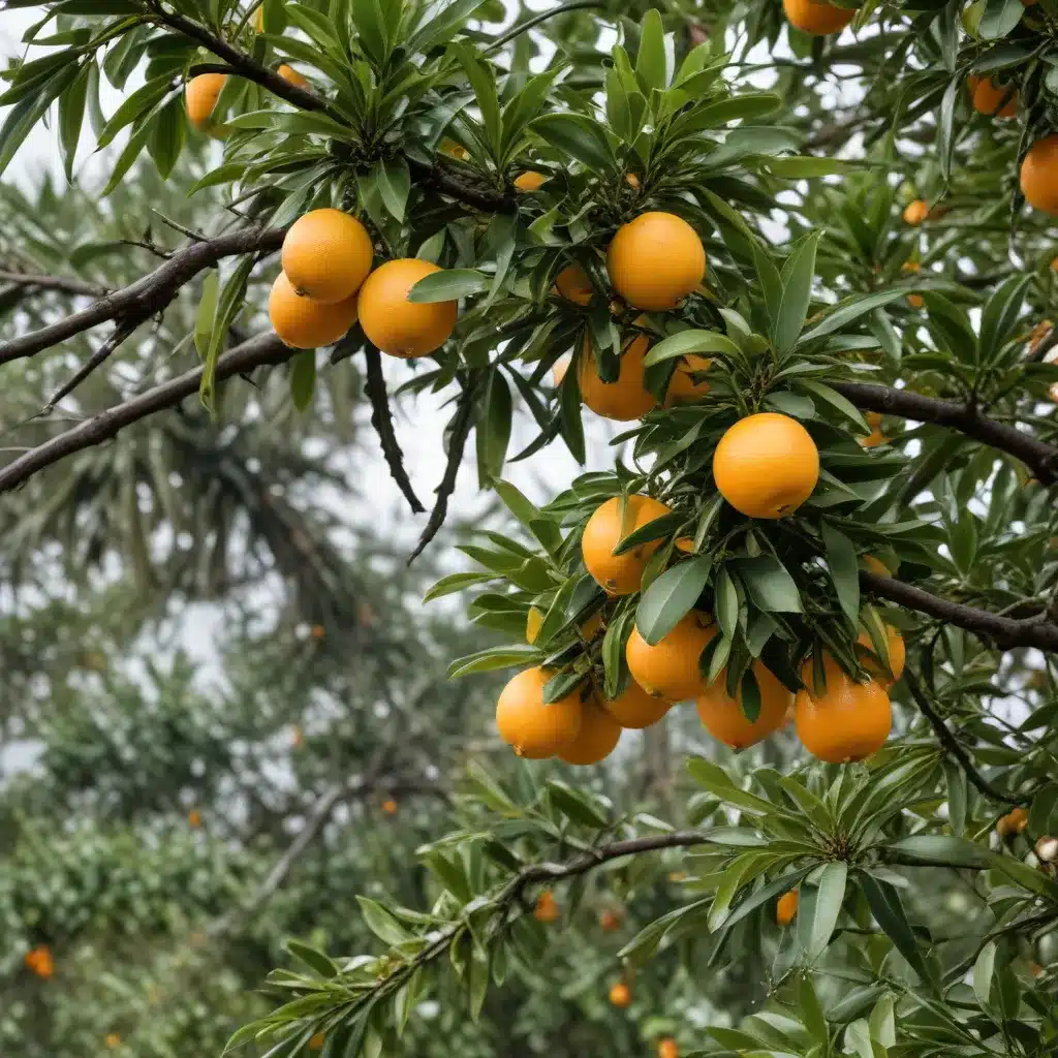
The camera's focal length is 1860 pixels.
A grasp on the orange fruit near <841, 715> requires a jaw opening of about 0.07 metres.
The longest visible dimension of the thin twig near <449, 468> is 0.17 metres.
For the thin twig near <449, 468>, the width is 0.01 metres.
